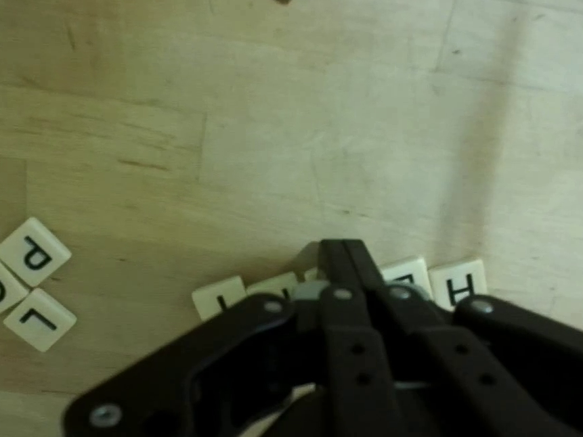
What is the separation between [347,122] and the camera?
0.163 m

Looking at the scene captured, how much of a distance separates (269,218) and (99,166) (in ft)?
0.194

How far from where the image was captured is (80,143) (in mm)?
156

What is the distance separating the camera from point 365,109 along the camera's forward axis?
6.37 inches

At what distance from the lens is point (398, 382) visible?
0.335 ft

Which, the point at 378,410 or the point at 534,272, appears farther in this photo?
the point at 534,272

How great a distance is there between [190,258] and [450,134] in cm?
9.7

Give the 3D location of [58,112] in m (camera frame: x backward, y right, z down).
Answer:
(-0.152, -0.074, -0.034)

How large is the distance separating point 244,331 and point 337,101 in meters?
0.084

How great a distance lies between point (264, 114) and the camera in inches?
6.25

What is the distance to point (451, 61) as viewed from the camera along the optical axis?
0.160 metres

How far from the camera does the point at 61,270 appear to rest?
170 millimetres

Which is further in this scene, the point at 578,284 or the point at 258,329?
the point at 578,284

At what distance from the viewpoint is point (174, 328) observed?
0.596 feet

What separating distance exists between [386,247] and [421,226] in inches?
0.54

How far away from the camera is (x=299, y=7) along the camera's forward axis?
0.490ft

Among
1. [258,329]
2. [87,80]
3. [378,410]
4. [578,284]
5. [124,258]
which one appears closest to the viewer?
[378,410]

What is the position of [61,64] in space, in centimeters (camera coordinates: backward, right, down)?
(-14.7, -7.0, -4.7)

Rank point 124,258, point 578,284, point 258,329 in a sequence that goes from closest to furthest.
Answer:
point 258,329 → point 124,258 → point 578,284

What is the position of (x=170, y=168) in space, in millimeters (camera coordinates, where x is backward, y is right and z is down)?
(-162, -40, -17)

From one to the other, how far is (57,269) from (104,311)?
0.023 meters

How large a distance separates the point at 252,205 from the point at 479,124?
0.079 metres
